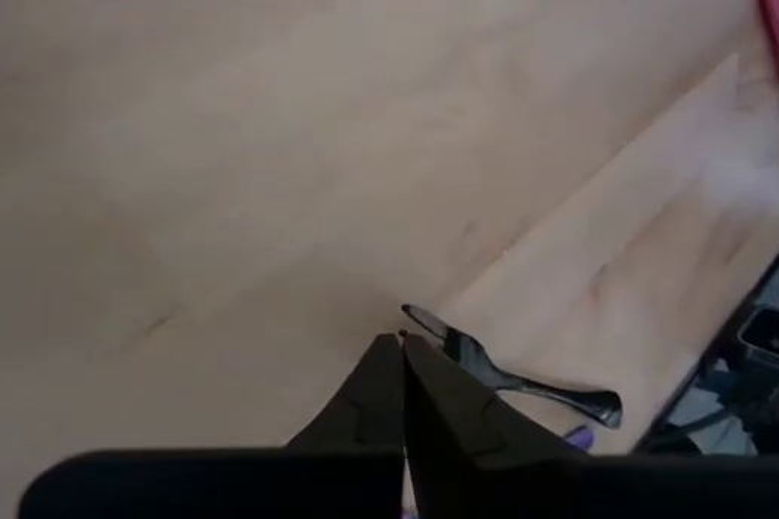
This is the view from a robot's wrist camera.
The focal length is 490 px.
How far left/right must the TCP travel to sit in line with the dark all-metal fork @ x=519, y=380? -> 5.5 centimeters right
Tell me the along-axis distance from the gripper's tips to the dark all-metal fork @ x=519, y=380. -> approximately 8.2 centimeters
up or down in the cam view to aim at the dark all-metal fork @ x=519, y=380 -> down
